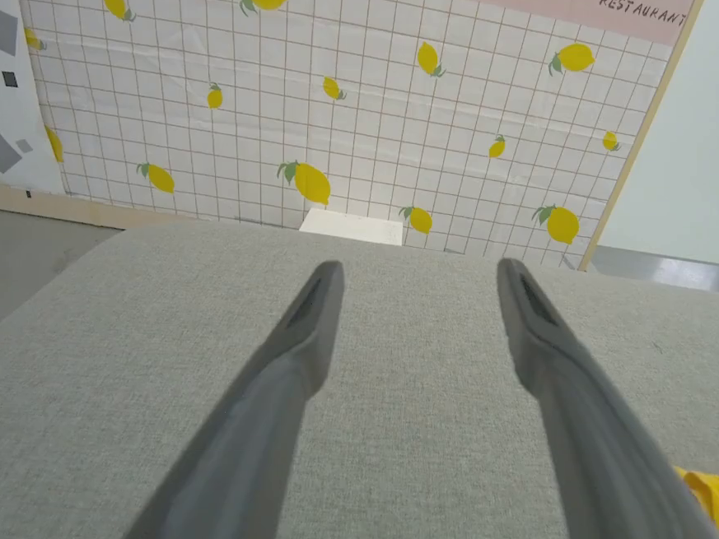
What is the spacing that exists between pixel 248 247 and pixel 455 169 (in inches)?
23.52

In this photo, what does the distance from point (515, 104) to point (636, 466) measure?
857mm

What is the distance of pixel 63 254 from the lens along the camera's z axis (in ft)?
3.250

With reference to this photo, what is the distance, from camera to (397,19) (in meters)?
0.723

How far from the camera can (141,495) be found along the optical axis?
20.3cm

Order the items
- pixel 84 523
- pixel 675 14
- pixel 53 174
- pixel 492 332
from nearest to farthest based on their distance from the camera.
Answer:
pixel 84 523
pixel 492 332
pixel 675 14
pixel 53 174

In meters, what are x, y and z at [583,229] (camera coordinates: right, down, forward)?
(0.540, -0.097, 0.915)

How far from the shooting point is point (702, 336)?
33.9 cm

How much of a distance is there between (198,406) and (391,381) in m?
0.117

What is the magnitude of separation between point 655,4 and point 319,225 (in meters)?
0.791

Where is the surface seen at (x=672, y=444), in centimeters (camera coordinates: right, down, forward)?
(20.0, 11.4, 23.9)

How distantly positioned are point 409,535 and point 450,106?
78.1 cm

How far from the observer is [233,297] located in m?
0.338

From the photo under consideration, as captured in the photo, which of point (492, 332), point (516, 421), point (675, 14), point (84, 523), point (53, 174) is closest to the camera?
point (84, 523)

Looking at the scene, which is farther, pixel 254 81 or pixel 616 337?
pixel 254 81

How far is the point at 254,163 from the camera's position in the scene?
924mm

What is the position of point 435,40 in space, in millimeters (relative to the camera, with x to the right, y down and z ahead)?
(144, -441, 735)

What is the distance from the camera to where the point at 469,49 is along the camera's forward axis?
0.736 metres

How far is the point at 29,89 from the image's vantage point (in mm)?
878

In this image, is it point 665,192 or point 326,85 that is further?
point 665,192

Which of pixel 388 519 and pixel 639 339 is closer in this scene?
pixel 388 519

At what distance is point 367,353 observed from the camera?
0.290 m

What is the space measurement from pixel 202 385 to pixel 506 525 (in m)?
0.189
